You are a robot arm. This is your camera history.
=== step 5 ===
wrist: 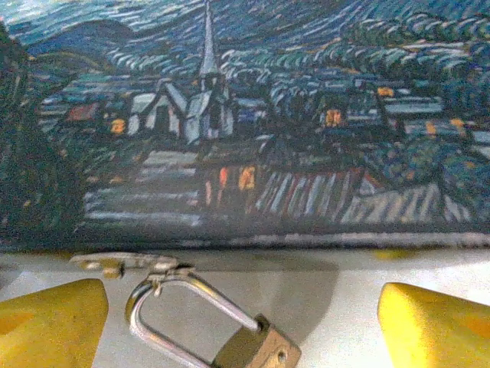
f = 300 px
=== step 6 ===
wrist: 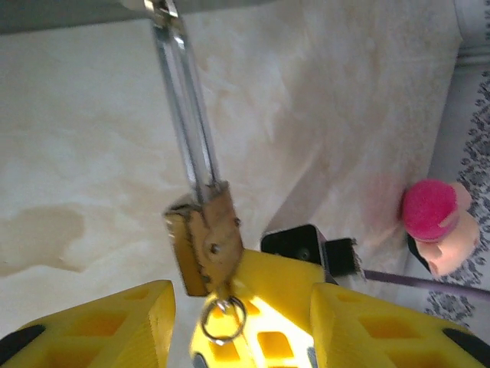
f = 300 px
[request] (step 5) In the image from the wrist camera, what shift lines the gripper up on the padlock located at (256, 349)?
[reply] 0.2 in right, then 1.0 in down.
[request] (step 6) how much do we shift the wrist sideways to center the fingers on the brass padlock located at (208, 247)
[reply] 0.4 in left.
